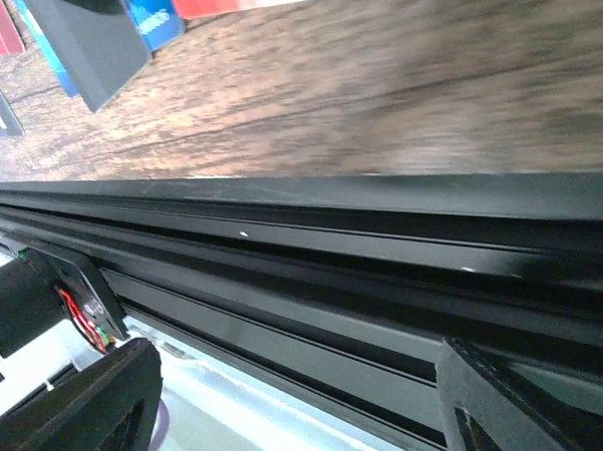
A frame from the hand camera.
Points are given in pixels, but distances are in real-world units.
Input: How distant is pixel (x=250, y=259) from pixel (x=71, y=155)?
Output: Approx. 10.5 centimeters.
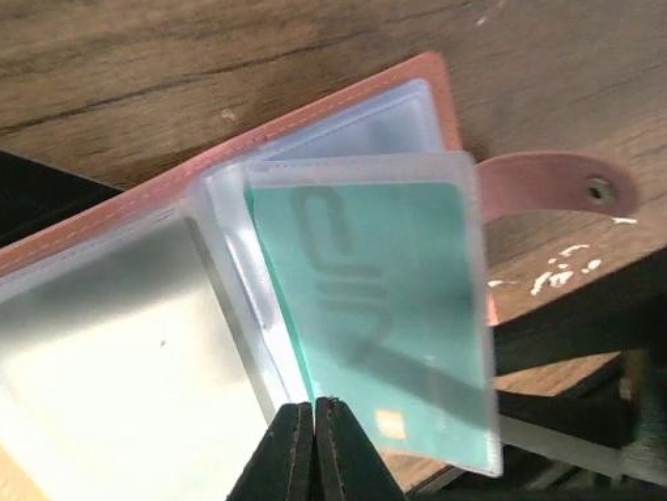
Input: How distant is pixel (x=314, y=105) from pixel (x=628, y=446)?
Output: Approx. 12.2 centimeters.
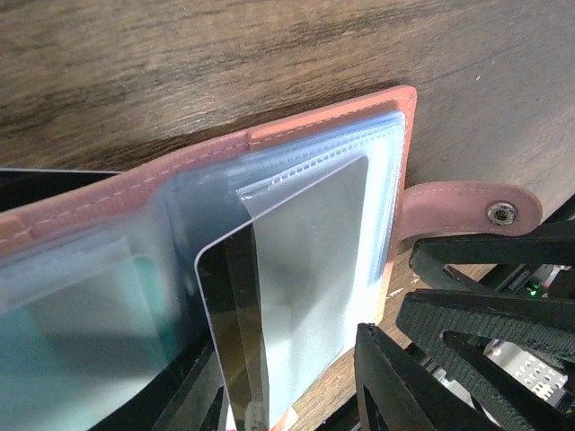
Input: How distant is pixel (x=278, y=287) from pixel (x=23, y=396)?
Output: Approx. 5.4 centimeters.
